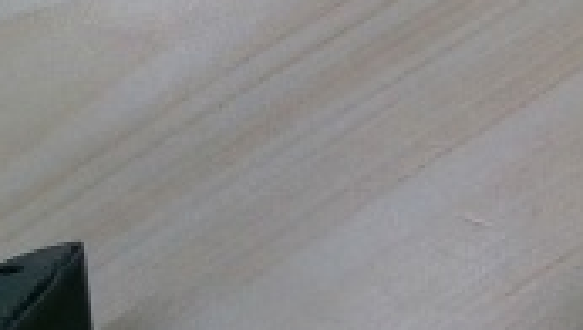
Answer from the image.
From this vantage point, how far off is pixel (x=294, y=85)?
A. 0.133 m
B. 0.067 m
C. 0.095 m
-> A
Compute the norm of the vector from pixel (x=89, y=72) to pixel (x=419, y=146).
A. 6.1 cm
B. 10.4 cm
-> A
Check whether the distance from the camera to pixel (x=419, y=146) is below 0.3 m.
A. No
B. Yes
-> B
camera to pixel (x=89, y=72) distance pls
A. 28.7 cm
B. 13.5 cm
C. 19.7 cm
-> B
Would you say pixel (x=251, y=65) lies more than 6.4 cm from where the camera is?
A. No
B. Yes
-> B
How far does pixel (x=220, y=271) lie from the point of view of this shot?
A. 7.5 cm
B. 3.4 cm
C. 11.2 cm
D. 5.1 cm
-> C
